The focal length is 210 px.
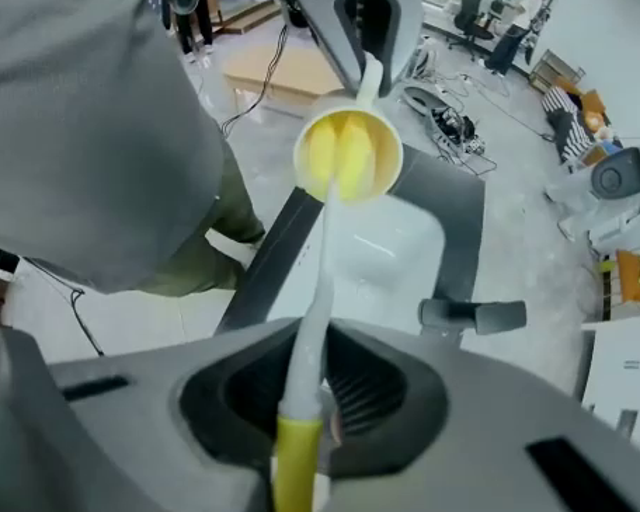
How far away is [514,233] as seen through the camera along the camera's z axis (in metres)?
1.273

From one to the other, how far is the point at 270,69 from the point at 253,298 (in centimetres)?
144.9

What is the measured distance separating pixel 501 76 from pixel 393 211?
11.777ft

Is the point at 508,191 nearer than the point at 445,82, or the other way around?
the point at 508,191

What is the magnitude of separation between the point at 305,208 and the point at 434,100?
6.321 feet

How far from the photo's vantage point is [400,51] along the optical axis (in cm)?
9.5

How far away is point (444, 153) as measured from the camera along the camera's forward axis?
4.502 ft

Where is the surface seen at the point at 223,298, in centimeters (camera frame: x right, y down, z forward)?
(-53.9, 24.9, 115.3)

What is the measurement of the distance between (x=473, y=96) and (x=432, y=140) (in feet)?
3.768

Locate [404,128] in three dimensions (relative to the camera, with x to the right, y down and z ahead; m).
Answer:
(0.706, -1.026, 1.452)

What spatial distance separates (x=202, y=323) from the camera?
3.681ft

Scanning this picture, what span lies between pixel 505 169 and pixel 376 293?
6.370 ft

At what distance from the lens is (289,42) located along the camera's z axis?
1.798 metres

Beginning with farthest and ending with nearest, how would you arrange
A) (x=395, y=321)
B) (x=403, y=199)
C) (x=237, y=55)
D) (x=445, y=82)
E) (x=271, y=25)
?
(x=271, y=25)
(x=445, y=82)
(x=237, y=55)
(x=403, y=199)
(x=395, y=321)

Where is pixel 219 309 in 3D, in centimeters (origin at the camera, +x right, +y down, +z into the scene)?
(-56.0, 31.3, 114.2)

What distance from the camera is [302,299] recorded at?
44.3cm

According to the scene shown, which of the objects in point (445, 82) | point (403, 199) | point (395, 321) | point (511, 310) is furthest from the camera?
point (445, 82)

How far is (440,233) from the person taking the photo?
48.4 cm

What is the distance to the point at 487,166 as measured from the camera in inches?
54.56

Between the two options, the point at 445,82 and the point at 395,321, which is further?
the point at 445,82

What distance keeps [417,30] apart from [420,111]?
1891 mm

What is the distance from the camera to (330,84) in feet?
3.260

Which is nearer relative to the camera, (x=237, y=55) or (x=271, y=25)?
(x=237, y=55)
